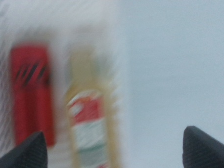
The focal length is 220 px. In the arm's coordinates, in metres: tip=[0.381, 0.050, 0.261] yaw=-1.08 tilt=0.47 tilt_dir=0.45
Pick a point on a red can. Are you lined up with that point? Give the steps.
Red can: pixel (31, 94)
Where the gripper would land: (111, 127)
Offset right in the image ≈ -0.098 m
Offset up in the image ≈ 0.043 m
Image right, in the arm's axes = (cos(yaw), sin(yaw)) = (cos(-1.08), sin(-1.08)) = (0.471, -0.882)
Image up, in the arm's axes = (-sin(yaw), cos(yaw)) = (0.882, 0.471)
Move = offset right × image right + offset up × image up = -0.098 × (0.471, -0.882) + 0.043 × (0.882, 0.471) = (-0.008, 0.107) m
Goal = tip + move = (0.381, 0.050) + (-0.008, 0.107) = (0.373, 0.157) m
Distance to move = √((-0.008)² + 0.107²) = 0.107 m
Lined up (within 0.02 m)? 0.107 ≥ 0.02, so no
